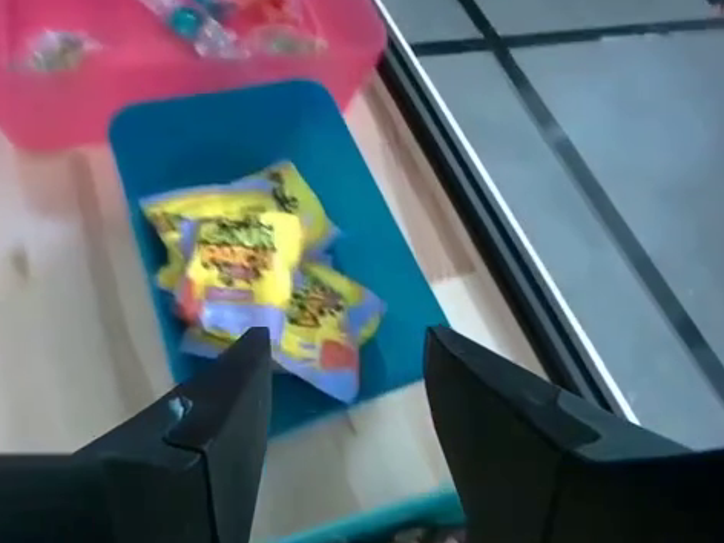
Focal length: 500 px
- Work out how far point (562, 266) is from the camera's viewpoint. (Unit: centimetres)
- 146.7 centimetres
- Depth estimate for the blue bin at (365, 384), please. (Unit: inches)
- 11.0 inches
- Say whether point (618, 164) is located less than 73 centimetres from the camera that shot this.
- No
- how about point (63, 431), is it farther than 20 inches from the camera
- No
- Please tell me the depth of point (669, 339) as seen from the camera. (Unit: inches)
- 57.0 inches
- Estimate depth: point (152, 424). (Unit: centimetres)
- 6.2 centimetres
